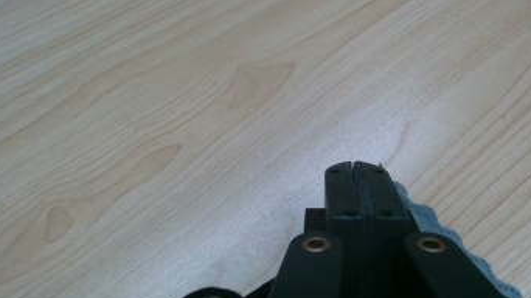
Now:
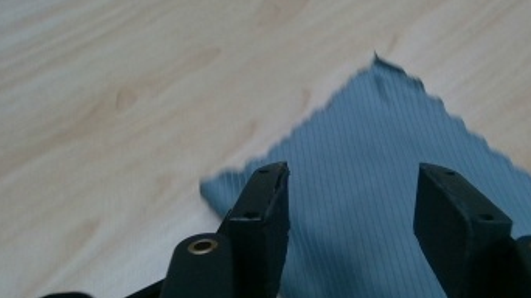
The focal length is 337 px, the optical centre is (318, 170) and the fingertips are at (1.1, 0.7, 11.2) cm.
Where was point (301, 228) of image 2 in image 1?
out of view
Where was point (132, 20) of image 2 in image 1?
[72, 100]
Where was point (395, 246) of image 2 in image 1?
out of view
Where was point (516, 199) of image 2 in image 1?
out of view
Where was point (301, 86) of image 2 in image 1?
[284, 204]
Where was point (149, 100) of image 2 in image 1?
[88, 224]
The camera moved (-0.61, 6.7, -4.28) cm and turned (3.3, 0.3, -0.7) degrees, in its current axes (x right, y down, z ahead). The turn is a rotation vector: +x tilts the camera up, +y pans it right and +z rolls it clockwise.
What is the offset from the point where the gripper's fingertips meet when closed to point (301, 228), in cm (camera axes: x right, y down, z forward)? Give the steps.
Match in image 1: out of view, so can't triangulate
Estimated depth: about 14.2 cm
Right of the camera = (x - centre x) * depth / focal length = (301 - 318) * 14.2 / 337 = -0.7 cm
Down from the camera = (y - centre y) * depth / focal length = (228 - 170) * 14.2 / 337 = 2.4 cm
Offset = (right, down, depth) - fingertips = (-0.7, 2.4, 14.2) - (1.1, 0.7, 11.2) = (-1.8, 1.7, 3.0) cm
Is that point where the fingertips would close? no
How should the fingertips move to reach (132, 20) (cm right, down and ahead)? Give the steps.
Match in image 1: (72, 100)
Lens distortion: small
With the camera's turn undone = (72, 100) rotated by (-3.3, -0.3, 0.7) degrees = (73, 117)
Parallax in y = 117 - 20 = 97 px
Pixels from centre = 117 - 170 = -53 px
Depth = (focal length * move down - pixels from centre * move ahead) / parallax = (337 * 6.7 - (-53) * (-4.28)) / 97 = (2257.9 - 226.84) / 97 = 2031.06 / 97 = 20.9 cm
Right of the camera = (x - centre x) * depth / focal length = (132 - 318) * 20.9 / 337 = -11.5 cm
Down from the camera = (y - centre y) * depth / focal length = (20 - 170) * 20.9 / 337 = -9.3 cm
Offset = (right, down, depth) - fingertips = (-11.5, -9.3, 20.9) - (1.1, 0.7, 11.2) = (-12.6, -10.0, 9.7) cm
Is that point where the fingertips would close? no
